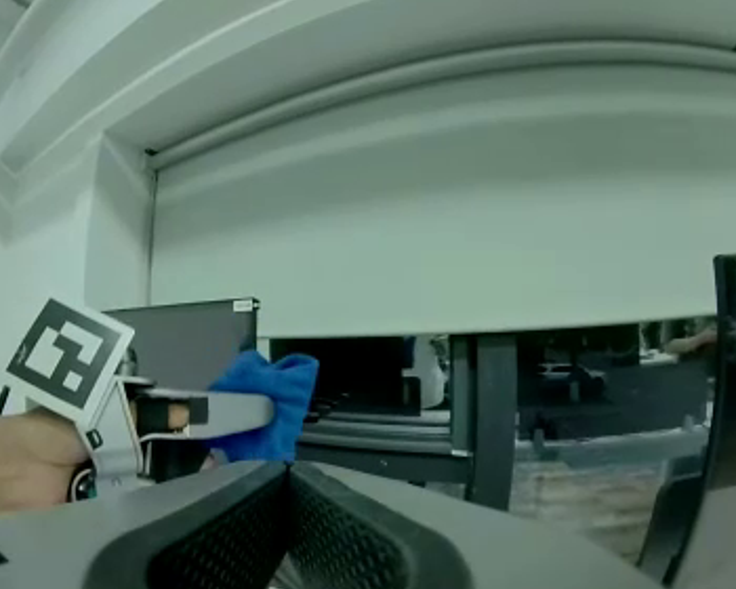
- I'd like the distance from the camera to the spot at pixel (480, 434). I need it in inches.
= 24.1
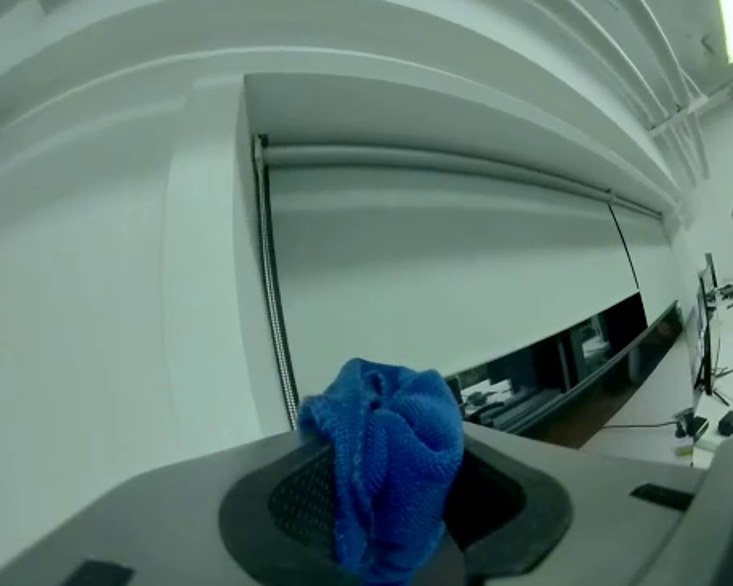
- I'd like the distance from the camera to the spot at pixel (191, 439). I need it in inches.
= 8.3
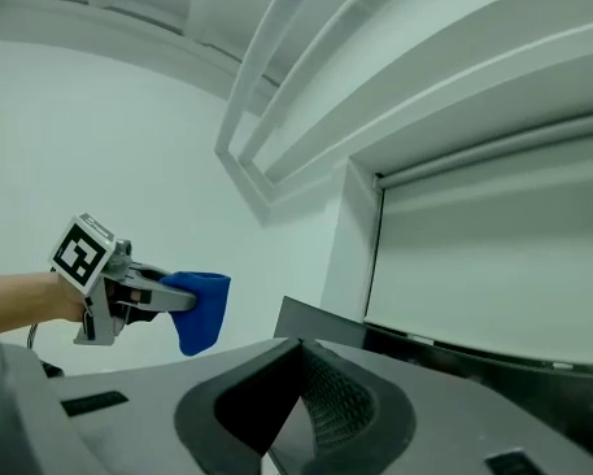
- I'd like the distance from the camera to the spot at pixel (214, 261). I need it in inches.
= 47.8
